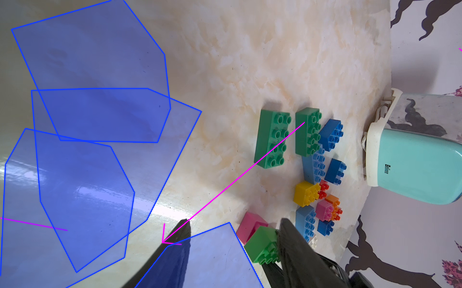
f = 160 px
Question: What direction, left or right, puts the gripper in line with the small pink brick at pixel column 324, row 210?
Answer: Easy: right.

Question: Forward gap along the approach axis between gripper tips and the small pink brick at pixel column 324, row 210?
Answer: I'd say 18.1 cm.

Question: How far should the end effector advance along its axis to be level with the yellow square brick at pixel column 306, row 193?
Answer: The yellow square brick at pixel column 306, row 193: 13.8 cm.

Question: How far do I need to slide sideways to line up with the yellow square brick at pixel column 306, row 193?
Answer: 12.3 cm to the right or so.

